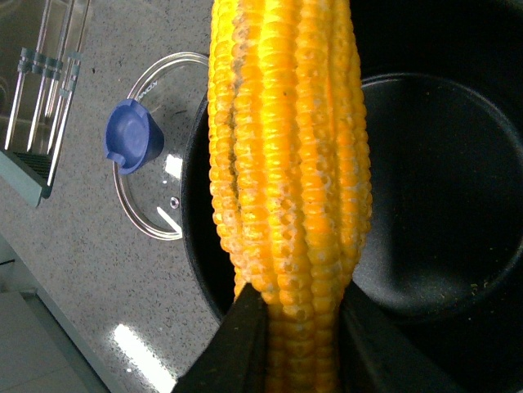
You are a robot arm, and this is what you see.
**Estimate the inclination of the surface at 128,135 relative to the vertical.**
80 deg

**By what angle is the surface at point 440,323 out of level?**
38 deg

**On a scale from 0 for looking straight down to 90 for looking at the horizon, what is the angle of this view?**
34 deg

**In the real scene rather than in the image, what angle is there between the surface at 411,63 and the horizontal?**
77 deg

